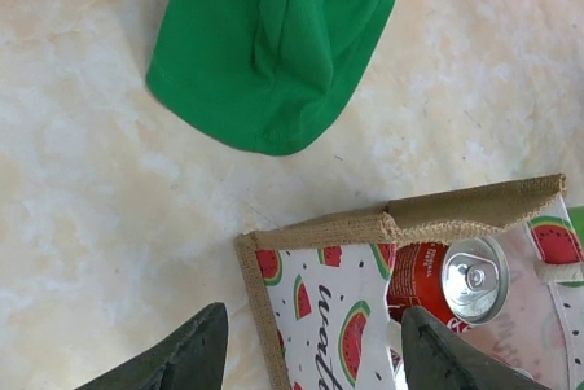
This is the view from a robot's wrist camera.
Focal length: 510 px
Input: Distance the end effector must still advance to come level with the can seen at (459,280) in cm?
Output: 9.0 centimetres.
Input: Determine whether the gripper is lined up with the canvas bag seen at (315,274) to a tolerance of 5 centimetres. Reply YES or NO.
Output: NO.
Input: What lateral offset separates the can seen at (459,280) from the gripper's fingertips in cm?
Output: Right by 8.0 centimetres.
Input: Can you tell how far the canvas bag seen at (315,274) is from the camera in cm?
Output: 26.4 centimetres.
